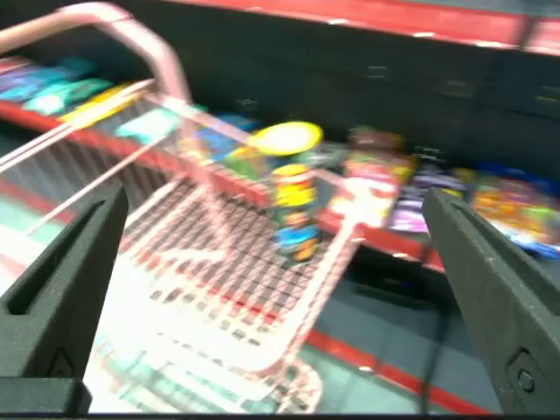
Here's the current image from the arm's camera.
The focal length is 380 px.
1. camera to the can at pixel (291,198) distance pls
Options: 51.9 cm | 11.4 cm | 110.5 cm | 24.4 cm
51.9 cm
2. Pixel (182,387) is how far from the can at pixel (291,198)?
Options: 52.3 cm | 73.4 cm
73.4 cm
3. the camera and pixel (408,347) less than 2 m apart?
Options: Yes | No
Yes
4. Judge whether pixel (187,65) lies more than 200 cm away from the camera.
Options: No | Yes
No
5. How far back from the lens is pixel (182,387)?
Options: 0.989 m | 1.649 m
0.989 m
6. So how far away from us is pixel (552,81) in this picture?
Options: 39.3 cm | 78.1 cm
78.1 cm
